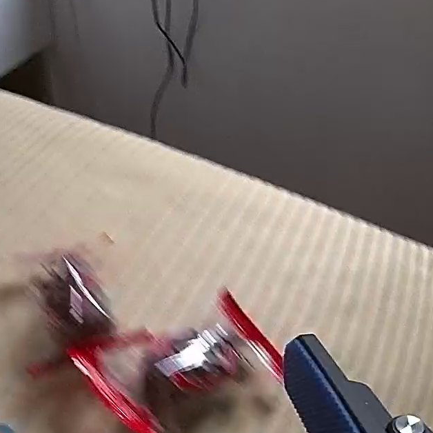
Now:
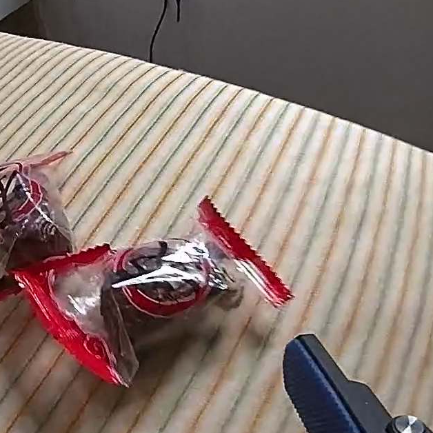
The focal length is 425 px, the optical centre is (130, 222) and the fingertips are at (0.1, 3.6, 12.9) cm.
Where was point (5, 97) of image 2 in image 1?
[34, 170]
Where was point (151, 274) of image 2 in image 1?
[182, 354]
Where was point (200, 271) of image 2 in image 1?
[221, 351]
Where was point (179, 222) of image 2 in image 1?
[203, 309]
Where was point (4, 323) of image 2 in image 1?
[53, 388]
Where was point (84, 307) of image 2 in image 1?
[127, 380]
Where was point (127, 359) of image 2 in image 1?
[163, 422]
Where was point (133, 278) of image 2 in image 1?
[168, 357]
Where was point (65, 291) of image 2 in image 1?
[111, 367]
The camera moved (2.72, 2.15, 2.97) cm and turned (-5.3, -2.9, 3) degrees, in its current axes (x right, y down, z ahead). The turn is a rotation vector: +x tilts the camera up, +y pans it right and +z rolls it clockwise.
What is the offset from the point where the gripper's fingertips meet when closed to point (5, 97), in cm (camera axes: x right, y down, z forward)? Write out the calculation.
Same point in image 1: (34, 170)
Lens distortion: too large to triangulate
Depth by eye ≈ 24.5 cm
Right of the camera ≈ -7.7 cm
Down from the camera ≈ -7.7 cm
From the fingertips = (right, down, depth) - fingertips = (-7.7, -7.7, 24.5) - (0.1, 3.6, 12.9) = (-7.8, -11.3, 11.6) cm
Would closing now pinch that exact spot? no
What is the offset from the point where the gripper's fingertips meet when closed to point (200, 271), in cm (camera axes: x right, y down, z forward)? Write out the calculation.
Same point in image 1: (221, 351)
Lens distortion: too large to triangulate
Depth by eye ≈ 13.6 cm
Right of the camera = (x - centre x) · depth / focal length = (200 - 130) · 13.6 / 425 = 2.2 cm
Down from the camera = (y - centre y) · depth / focal length = (271 - 222) · 13.6 / 425 = 1.6 cm
From the fingertips = (right, down, depth) - fingertips = (2.2, 1.6, 13.6) - (0.1, 3.6, 12.9) = (2.1, -2.0, 0.7) cm
Would closing now pinch that exact spot? no
